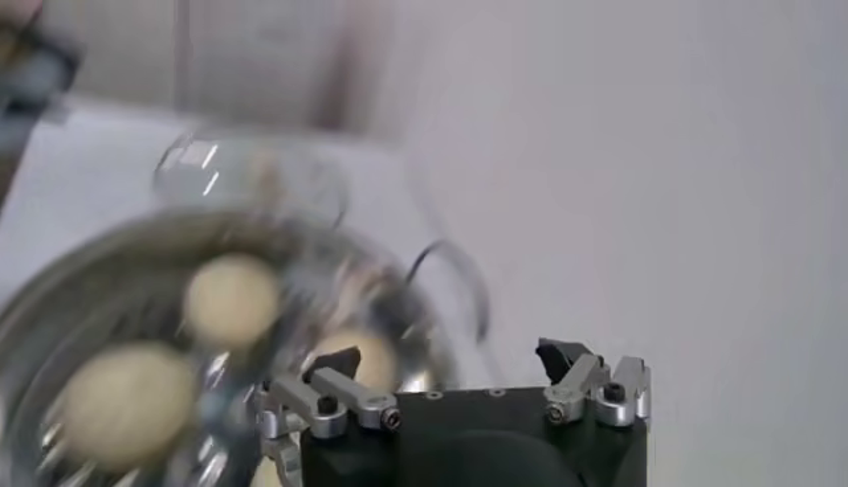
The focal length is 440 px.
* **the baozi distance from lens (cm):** 36
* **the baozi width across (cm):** 8
